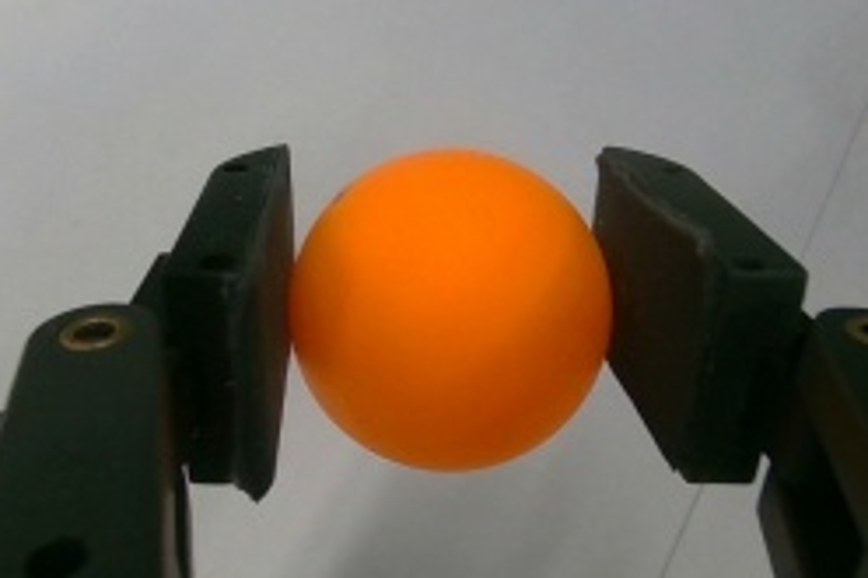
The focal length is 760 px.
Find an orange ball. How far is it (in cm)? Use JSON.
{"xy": [449, 274], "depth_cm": 9.2}
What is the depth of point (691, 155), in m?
0.218
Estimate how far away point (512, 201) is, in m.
0.098
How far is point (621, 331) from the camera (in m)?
0.105
